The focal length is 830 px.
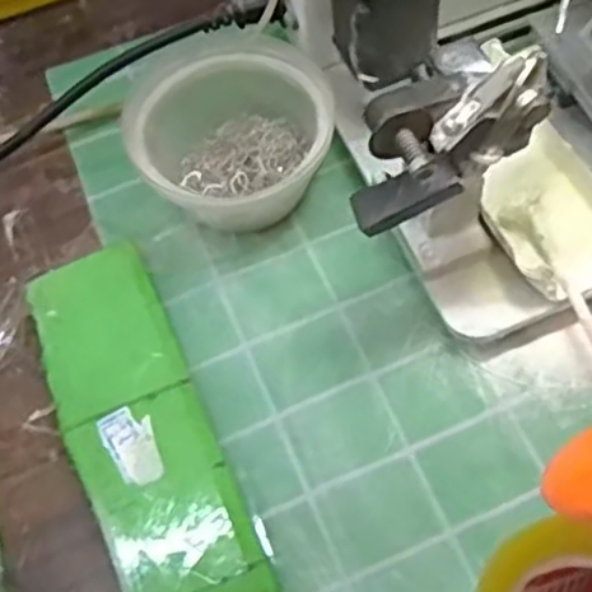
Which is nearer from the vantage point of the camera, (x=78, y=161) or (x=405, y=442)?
(x=405, y=442)

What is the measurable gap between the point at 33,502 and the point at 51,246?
0.130 meters

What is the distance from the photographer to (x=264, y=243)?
1.373 feet

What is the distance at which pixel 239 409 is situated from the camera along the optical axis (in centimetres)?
37.6

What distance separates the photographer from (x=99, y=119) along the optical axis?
464 millimetres

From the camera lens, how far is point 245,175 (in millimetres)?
410

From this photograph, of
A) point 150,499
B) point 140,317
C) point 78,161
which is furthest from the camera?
point 78,161

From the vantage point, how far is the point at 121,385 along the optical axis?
376mm

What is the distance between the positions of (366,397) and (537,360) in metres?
0.081

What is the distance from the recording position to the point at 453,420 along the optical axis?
36.7cm

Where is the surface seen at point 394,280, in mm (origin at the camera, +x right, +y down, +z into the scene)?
(48, -7, 399)

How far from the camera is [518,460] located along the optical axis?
0.356 metres

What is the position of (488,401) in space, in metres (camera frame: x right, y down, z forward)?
(0.086, 0.047, 0.369)

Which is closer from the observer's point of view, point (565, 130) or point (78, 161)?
point (565, 130)

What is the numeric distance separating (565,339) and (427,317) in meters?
0.064

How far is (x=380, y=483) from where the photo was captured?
358 millimetres

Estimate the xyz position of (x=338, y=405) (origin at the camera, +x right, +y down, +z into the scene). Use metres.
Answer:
(0.019, 0.049, 0.375)

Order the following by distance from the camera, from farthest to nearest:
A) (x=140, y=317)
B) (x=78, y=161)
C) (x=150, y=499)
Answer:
(x=78, y=161) → (x=140, y=317) → (x=150, y=499)

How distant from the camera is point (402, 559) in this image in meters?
0.342

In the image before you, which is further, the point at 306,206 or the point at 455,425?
the point at 306,206

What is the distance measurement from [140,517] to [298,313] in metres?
0.117

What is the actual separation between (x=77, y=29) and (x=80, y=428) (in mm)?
256

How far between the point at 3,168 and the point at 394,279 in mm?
221
